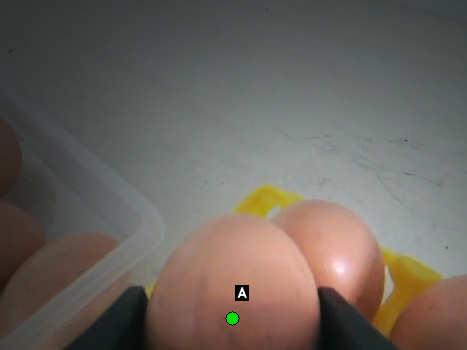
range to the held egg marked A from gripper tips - 33 mm
